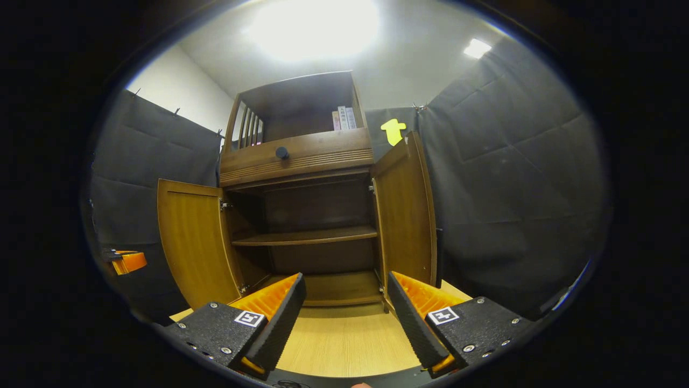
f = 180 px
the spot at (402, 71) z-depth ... 48.9in
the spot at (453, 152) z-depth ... 32.8in
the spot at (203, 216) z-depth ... 17.5in
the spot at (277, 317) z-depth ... 2.8in
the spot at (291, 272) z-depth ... 38.0in
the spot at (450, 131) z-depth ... 32.8in
